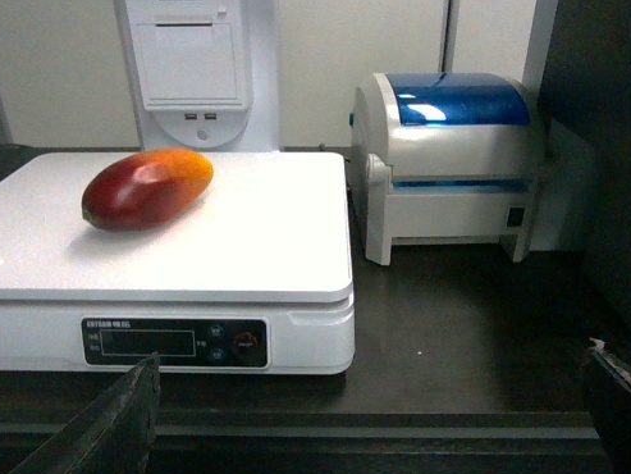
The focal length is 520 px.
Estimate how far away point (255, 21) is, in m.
0.585
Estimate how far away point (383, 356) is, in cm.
42.4
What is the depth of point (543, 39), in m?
0.486
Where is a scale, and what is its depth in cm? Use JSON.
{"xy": [41, 308], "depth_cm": 36.2}
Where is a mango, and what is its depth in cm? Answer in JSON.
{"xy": [146, 187], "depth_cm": 39.6}
